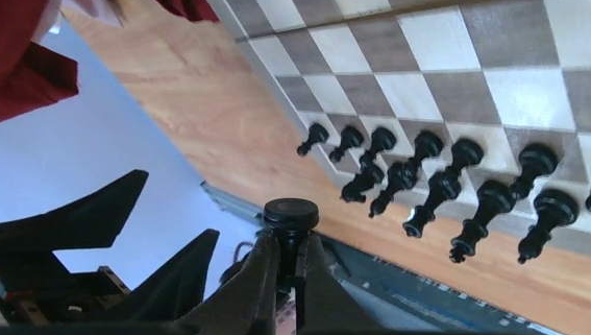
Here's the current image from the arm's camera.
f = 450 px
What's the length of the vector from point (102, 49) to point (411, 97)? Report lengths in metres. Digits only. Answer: 0.576
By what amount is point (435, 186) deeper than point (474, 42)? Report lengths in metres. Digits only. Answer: 0.079
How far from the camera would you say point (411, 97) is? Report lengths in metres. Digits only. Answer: 0.220
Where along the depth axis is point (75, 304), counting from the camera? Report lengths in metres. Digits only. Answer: 0.319
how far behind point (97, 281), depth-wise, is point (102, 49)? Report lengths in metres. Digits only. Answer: 0.304
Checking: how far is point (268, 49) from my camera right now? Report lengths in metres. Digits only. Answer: 0.280
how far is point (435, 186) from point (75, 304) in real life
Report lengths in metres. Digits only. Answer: 0.259
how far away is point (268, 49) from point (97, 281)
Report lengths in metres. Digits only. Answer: 0.233
